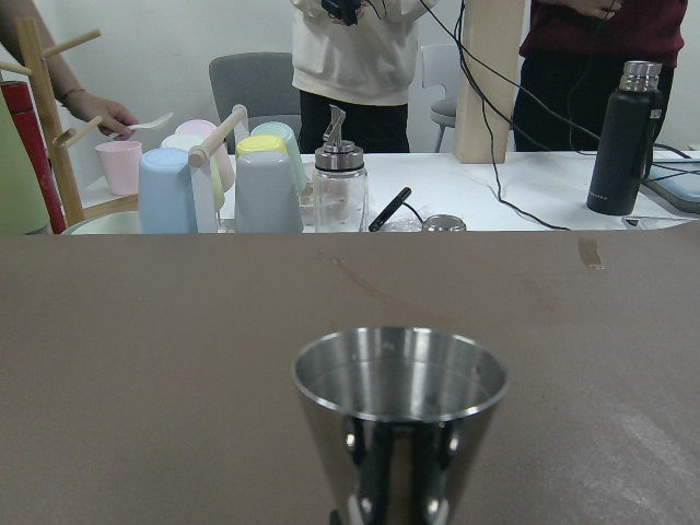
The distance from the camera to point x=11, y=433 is 262 millimeters.
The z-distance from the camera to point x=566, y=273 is 416 millimeters.
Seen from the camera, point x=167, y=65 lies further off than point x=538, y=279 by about 1727 millimeters.
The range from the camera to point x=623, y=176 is 779 millimeters.
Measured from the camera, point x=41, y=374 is 304 millimeters away.
